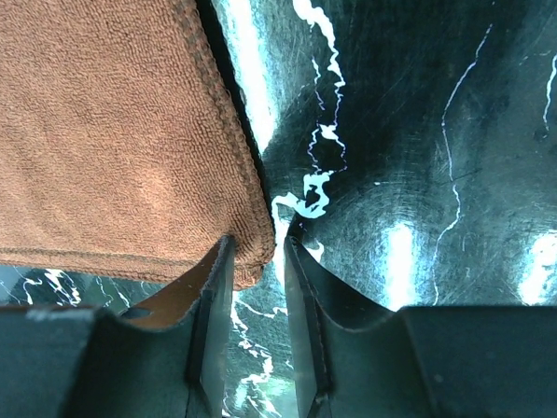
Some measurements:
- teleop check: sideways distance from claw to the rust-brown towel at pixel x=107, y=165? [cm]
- Looks like 6.1cm to the left.
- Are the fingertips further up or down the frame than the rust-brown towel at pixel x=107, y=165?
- The fingertips are further down in the frame.
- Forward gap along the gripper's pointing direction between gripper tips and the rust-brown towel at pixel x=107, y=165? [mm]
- 24mm along the approach axis.
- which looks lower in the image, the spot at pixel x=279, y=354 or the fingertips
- In the image, the spot at pixel x=279, y=354 appears lower than the fingertips.
